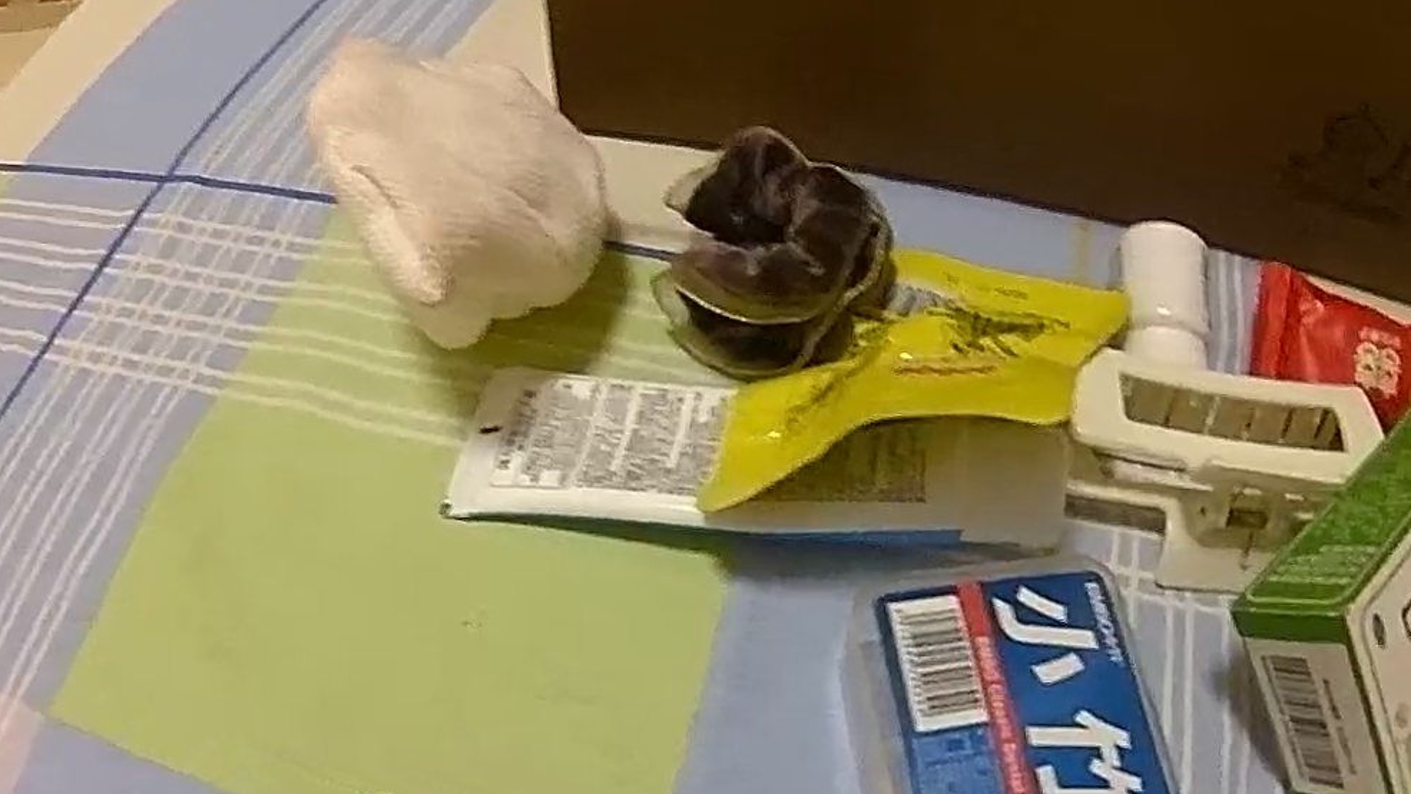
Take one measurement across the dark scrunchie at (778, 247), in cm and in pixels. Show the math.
True size ≈ 6.1 cm
Opposite edges: (674, 338), (859, 184)
Size in the image = √((859 − 674)² + (338 − 184)²) = 241 px
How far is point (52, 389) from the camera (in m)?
0.256
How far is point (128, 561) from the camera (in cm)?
23.0
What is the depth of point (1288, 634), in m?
0.189
